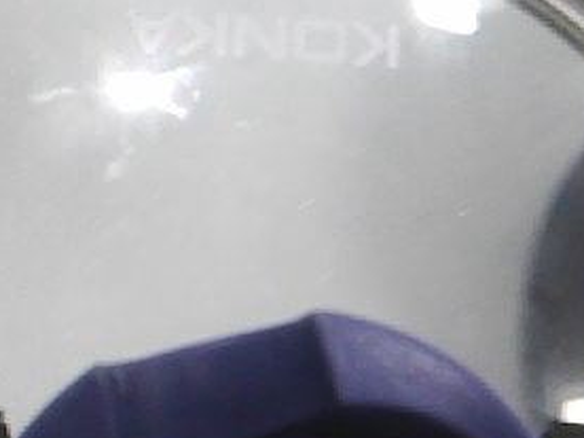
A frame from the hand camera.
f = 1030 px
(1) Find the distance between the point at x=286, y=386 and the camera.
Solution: 3 inches.
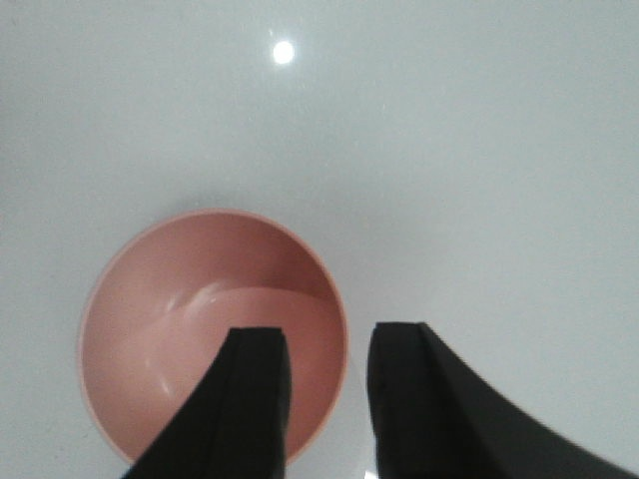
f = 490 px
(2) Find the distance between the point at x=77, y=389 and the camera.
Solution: 11 inches.
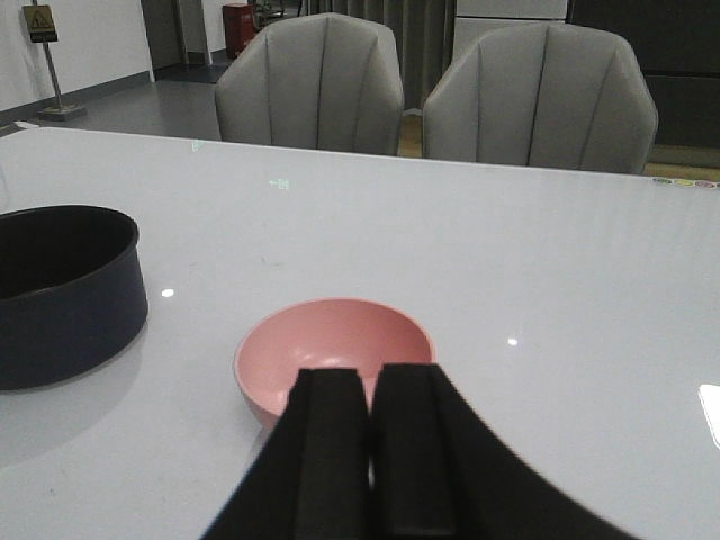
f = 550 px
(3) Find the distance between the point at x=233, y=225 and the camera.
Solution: 27 inches.
